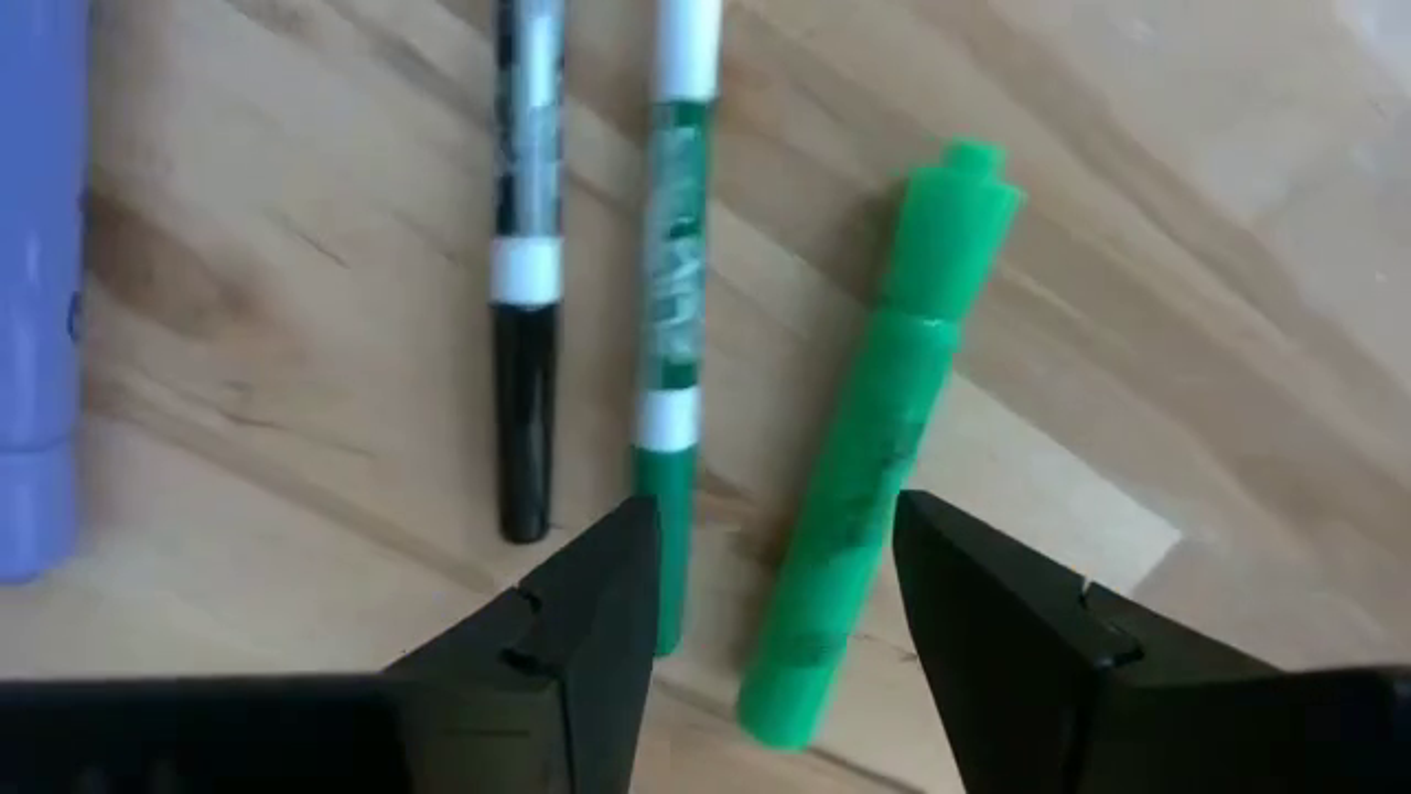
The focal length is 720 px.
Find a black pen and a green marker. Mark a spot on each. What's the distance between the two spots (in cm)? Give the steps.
Black pen: pixel (525, 276), depth: about 11.7 cm
Green marker: pixel (962, 201), depth: about 11.4 cm
Gap in the image plane: about 7.1 cm
Depth gap = 11.7 - 11.4 = 0.3 cm
Total distance = sqrt(gap in the image plane^2 + depth gap^2) = sqrt(7.1^2 + 0.3^2) = 7.1 cm
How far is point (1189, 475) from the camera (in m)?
0.16
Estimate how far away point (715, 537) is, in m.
0.15
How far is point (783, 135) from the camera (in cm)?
12.9
